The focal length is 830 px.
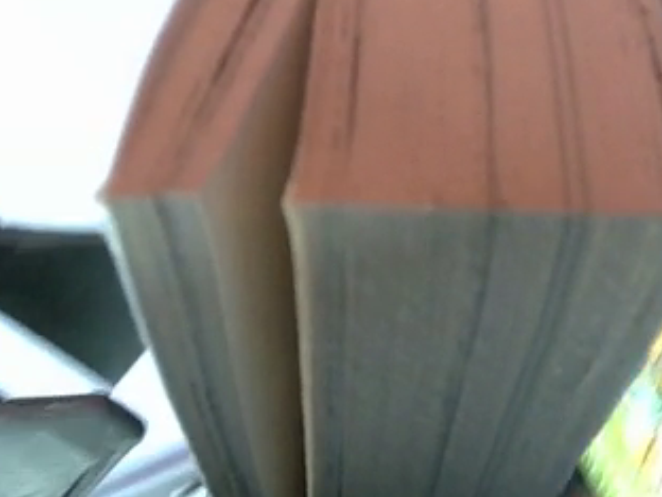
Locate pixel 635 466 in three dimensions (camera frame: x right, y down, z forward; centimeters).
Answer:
(12.1, 8.6, 31.4)

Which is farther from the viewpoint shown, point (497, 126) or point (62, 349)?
point (62, 349)

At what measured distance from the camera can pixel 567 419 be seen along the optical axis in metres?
0.060

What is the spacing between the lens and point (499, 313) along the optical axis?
5.2cm

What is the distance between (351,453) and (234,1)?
33 mm

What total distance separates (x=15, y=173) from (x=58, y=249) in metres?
0.320

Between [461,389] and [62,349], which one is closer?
[461,389]

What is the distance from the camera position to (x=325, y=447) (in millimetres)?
61

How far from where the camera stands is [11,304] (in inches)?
11.12

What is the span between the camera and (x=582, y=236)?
0.048 metres

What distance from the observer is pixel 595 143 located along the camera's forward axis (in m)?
0.050

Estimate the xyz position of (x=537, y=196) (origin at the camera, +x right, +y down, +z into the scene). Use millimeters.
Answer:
(12, -3, 48)

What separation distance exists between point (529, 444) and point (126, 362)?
24.3 cm

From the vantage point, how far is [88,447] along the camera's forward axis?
7.19 inches

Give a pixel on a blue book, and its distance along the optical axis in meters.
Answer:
(414, 270), 0.050 meters

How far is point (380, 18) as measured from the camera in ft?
0.185

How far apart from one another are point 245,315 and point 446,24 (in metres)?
0.023
